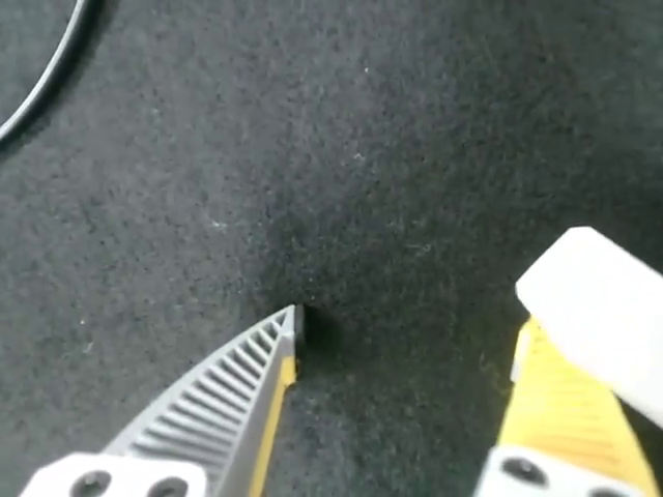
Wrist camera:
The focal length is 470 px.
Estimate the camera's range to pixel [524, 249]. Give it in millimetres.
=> I'd say 122 millimetres.
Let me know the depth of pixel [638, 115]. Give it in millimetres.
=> That's 115 millimetres.
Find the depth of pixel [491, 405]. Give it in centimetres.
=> It's roughly 13 centimetres from the lens.
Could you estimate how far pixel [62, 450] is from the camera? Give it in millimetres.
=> That's 142 millimetres.
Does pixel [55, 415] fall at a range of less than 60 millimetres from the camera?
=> No
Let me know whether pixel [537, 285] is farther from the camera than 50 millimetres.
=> Yes
